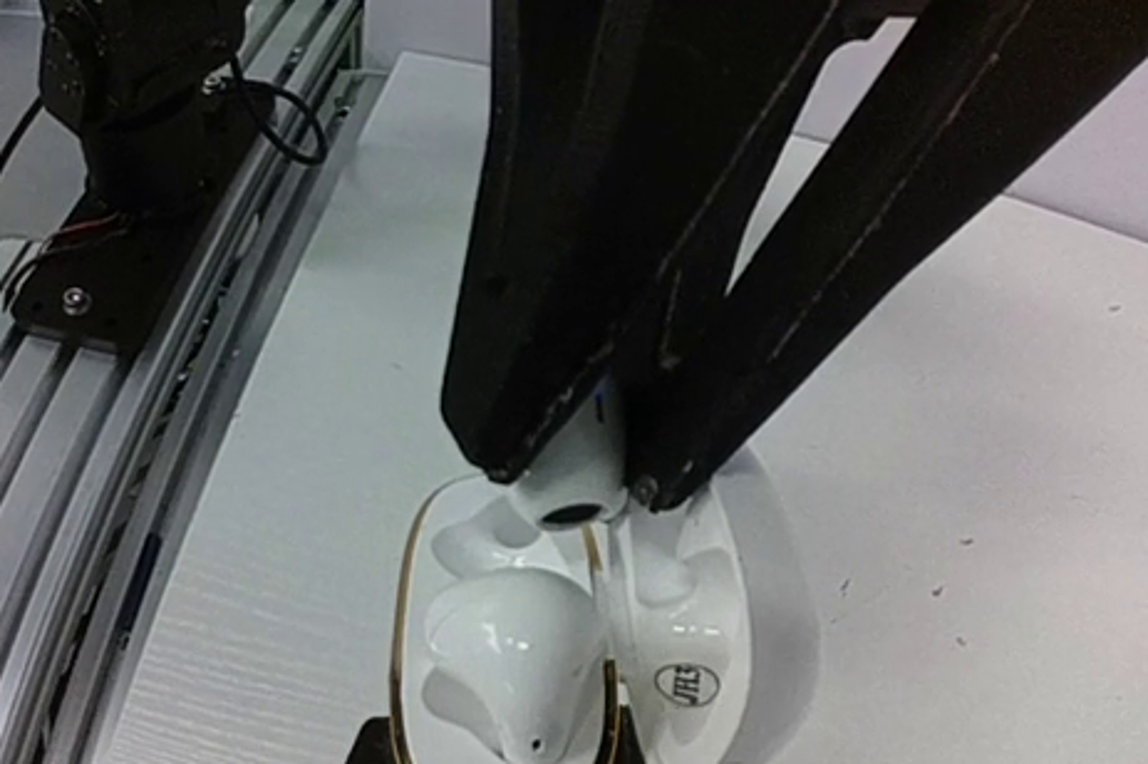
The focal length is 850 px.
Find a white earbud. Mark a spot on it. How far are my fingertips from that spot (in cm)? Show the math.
Where the fingertips would meet: at (513, 758), depth ~ 9.3 cm
White earbud: at (516, 638), depth ~ 7.6 cm
Ahead = object depth - fingertip depth = 7.6 - 9.3 = -1.7 cm
Right of the fingertips ~ 0.0 cm
Down from the fingertips ~ -2.3 cm
Total distance = sqrt(ahead**2 + right**2 + down**2) = sqrt((-1.7)**2 + 0.0**2 + (-2.3)**2) = 2.9 cm
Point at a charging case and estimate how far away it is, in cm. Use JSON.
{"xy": [675, 613], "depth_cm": 7.9}
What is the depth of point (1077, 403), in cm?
42.5
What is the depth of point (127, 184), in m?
0.37
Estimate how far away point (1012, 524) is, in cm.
36.6
